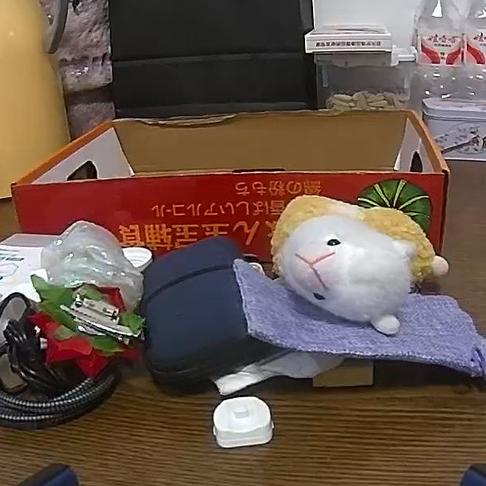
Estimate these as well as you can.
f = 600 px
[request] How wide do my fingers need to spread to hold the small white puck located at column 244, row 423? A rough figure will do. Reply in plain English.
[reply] Maybe 3 cm.
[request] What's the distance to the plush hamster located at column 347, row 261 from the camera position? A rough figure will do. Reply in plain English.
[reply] It's 29 cm away.
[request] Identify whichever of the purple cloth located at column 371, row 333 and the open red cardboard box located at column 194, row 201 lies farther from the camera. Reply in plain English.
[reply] The open red cardboard box, I'd say.
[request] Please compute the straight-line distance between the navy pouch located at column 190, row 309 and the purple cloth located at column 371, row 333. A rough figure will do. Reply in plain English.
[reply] Just about 10 cm.
